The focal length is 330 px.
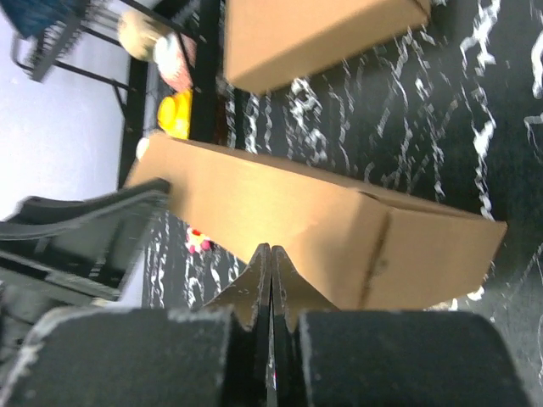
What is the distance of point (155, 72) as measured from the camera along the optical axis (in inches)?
30.70

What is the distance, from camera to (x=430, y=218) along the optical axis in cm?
17.3

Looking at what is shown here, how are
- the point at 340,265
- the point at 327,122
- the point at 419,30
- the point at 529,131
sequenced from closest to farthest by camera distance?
the point at 340,265, the point at 529,131, the point at 419,30, the point at 327,122

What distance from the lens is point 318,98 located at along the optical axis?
416 millimetres

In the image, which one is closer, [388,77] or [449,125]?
[449,125]

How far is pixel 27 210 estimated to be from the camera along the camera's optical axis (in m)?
0.258

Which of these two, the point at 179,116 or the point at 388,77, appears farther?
the point at 179,116

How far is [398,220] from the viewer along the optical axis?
0.152 meters

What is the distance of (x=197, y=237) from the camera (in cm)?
57.6

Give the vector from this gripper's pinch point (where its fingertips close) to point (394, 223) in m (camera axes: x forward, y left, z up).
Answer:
(0.001, -0.056, 0.012)

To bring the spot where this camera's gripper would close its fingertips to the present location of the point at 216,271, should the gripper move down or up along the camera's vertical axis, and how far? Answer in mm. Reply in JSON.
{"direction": "down", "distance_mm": 90}

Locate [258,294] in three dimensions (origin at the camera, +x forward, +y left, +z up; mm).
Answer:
(88, 4, -23)

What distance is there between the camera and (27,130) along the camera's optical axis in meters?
0.666

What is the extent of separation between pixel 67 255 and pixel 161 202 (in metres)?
0.075

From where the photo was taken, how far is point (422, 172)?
1.028 feet

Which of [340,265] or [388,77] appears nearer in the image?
[340,265]

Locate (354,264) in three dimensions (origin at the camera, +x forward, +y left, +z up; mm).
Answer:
(151, -36, -26)

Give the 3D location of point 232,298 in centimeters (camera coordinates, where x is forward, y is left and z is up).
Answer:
(8.6, 1.1, -2.3)

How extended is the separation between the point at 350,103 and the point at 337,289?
281mm

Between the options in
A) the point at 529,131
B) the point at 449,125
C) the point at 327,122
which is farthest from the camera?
the point at 327,122

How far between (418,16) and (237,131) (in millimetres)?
313

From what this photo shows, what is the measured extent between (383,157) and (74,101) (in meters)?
0.692

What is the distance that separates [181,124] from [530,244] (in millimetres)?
501

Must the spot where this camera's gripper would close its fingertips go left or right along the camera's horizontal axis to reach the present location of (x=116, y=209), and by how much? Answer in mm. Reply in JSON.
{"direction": "left", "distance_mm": 115}

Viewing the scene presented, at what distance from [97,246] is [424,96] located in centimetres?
31.4

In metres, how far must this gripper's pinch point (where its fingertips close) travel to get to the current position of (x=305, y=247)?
0.027

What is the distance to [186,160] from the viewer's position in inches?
10.88
